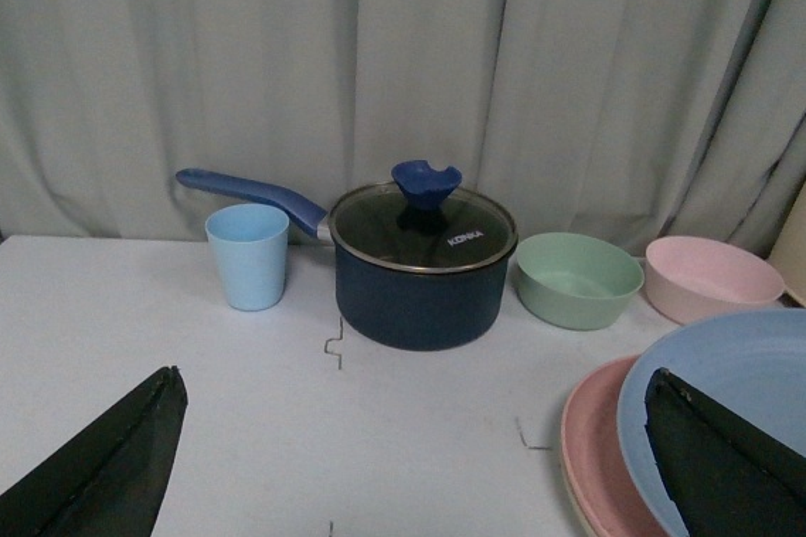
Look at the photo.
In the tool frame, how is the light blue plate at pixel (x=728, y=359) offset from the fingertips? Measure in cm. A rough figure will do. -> It's 27cm to the right, 20cm down and 24cm forward in the gripper's frame.
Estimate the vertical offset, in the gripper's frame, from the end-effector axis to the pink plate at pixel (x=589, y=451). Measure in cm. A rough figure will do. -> The TCP, moving up or down in the end effector's frame to center on the pink plate at pixel (x=589, y=451), needs to go 24cm down.
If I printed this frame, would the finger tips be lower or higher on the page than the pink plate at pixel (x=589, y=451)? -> In the frame, the finger tips appear higher than the pink plate at pixel (x=589, y=451).
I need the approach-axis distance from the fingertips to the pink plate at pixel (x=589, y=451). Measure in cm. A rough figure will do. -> About 19cm, forward only.
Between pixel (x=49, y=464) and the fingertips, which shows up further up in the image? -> The fingertips are further up in the image.
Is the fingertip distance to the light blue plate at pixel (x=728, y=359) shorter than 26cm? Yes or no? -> No
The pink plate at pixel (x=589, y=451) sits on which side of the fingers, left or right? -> From what I can see, right.
